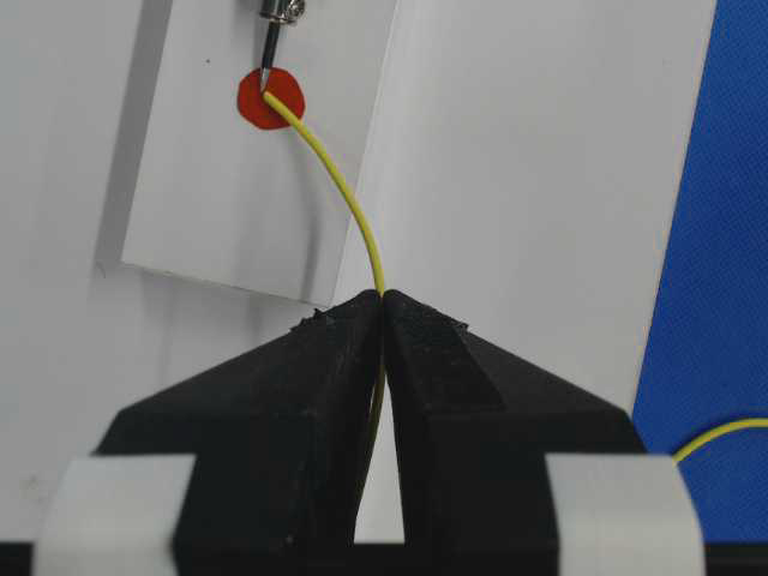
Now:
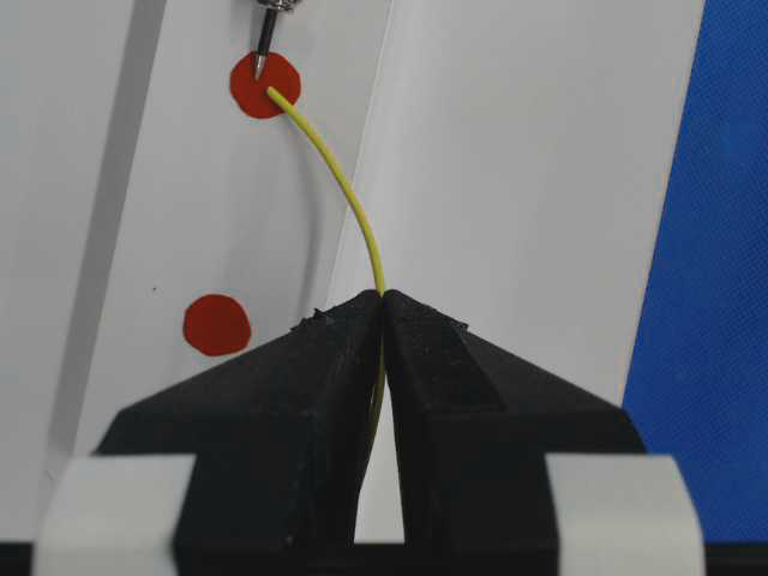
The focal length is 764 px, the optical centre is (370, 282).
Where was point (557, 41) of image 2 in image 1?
out of view
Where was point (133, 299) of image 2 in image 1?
[188, 72]
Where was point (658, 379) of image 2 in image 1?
[707, 185]
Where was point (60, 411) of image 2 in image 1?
[111, 205]
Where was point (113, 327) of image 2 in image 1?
[167, 100]
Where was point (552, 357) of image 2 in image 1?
[601, 159]
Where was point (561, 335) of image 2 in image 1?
[609, 137]
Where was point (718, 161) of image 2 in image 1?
out of view
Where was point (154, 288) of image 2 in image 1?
[208, 61]
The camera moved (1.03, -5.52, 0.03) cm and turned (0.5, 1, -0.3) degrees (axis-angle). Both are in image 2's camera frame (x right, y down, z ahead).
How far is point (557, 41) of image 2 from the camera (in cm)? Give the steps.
In image 1: out of view, so can't triangulate
Depth ≈ 21.2 cm
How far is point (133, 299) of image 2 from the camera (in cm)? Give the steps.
In image 1: (188, 72)
Lens distortion: small
Without the rotation = (188, 72) rotated by (-0.5, -1, 0.3) degrees = (175, 77)
Shift in y = 77 - 299 = -222 px
Pixels from centre = 77 - 282 = -205 px
Depth = (focal length × move down - pixels from centre × move ahead) / shift = (764 × (-5.52) - (-205) × 0.03) / (-222) = (-4217.28 - (-6.15)) / (-222) = -4211.13 / (-222) = 19.0 cm
